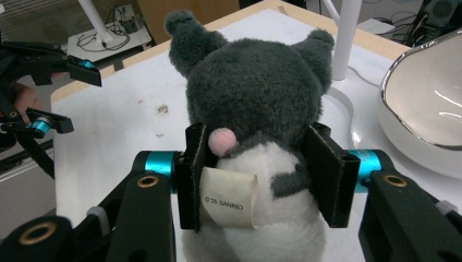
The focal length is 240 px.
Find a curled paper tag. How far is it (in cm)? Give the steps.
Position in the image: (229, 198)
Opposite edges: (200, 197), (255, 198)
Apparent size = sqrt((255 - 200)^2 + (198 - 197)^2) = 55 px
Real size: about 1.8 cm
Depth = focal length * real size / apparent size = 240 * 1.8 / 55 = 7.9 cm
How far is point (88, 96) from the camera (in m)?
0.437
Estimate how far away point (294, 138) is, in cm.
8.7
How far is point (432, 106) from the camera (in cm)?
25.0
